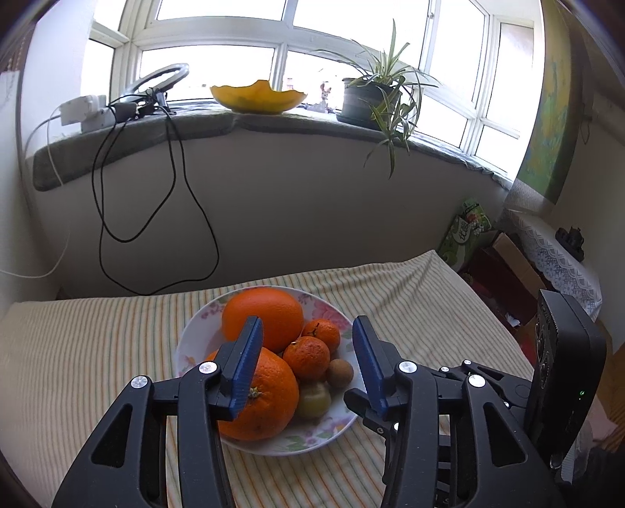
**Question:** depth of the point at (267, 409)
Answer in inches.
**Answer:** roughly 5.0 in

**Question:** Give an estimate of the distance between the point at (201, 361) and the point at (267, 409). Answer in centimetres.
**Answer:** roughly 9.6 cm

